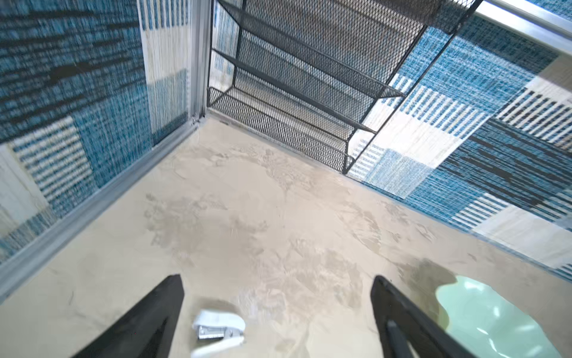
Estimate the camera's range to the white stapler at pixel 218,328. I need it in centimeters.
23.1
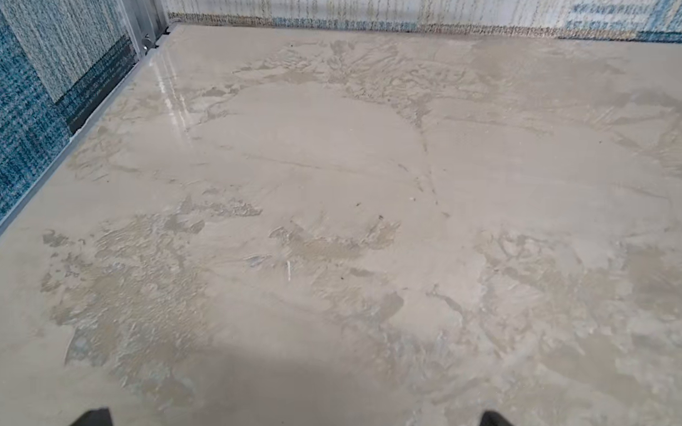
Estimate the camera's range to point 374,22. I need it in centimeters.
39.6
